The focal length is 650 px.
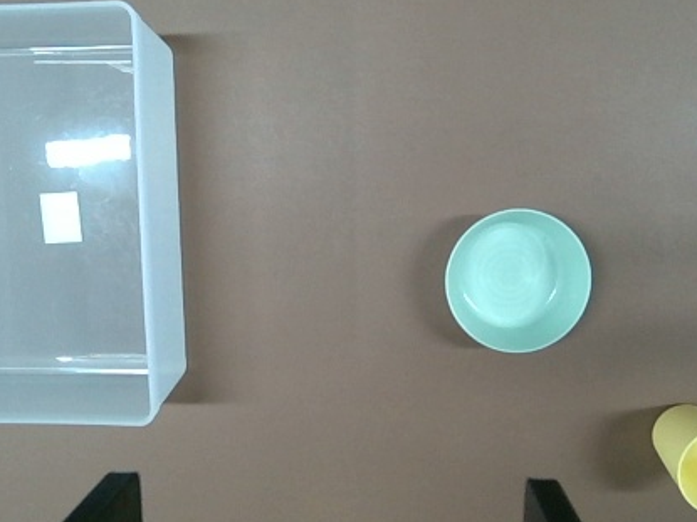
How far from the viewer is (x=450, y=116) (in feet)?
1.85

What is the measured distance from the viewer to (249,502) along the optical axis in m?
0.62

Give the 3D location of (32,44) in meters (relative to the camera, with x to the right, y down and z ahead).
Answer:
(-0.276, -0.190, 0.579)

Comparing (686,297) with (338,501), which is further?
(338,501)

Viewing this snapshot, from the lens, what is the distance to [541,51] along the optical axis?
21.70 inches

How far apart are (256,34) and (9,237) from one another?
0.29 meters

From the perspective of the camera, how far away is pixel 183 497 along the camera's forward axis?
625 millimetres

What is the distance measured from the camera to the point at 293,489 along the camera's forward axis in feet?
2.02

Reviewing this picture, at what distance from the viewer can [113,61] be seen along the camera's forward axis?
22.98 inches

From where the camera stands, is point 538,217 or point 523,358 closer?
point 538,217

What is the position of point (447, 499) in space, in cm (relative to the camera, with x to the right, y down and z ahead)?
(9.3, 22.4, 60.4)

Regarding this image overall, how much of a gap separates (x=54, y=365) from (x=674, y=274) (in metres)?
0.57

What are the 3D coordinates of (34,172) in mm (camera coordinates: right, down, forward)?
(-285, -81, 601)

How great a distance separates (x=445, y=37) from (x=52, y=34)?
33.1 cm

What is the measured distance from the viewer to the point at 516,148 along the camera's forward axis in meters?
0.56

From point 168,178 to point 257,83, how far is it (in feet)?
0.37

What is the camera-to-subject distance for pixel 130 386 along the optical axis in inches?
23.04

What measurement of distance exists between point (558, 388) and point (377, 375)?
0.17m

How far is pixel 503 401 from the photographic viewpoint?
1.933 ft

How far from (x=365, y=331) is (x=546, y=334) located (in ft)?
0.52
